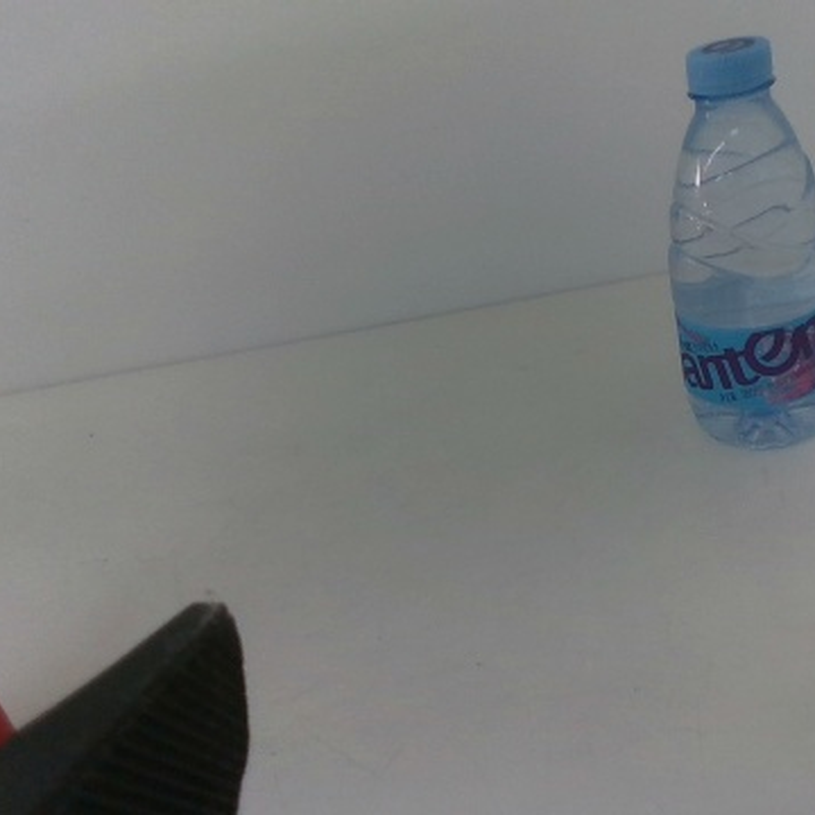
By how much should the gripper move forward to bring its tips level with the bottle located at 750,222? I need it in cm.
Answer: Approximately 28.9 centimetres.
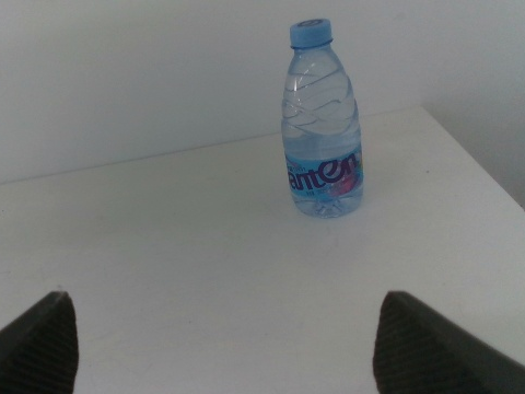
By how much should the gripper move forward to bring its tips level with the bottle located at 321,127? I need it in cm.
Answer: Approximately 29.0 centimetres.
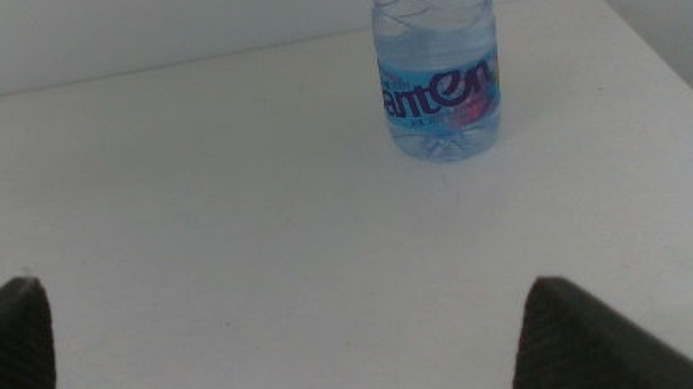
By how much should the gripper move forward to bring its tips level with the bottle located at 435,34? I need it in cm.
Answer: Approximately 28.9 centimetres.
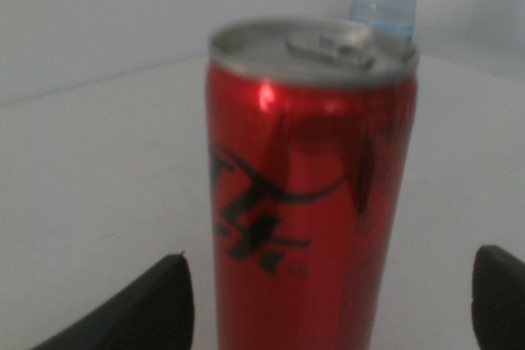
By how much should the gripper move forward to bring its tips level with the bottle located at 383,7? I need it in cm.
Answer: Approximately 33.6 centimetres.
